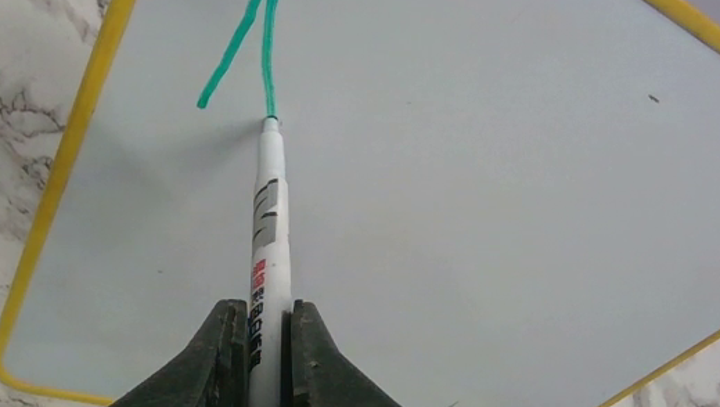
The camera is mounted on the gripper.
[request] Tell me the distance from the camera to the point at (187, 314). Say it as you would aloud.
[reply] Two hundred fifty-seven millimetres.
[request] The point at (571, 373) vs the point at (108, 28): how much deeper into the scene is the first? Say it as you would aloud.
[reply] One hundred eighty-four millimetres.
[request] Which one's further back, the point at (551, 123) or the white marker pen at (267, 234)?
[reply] The point at (551, 123).
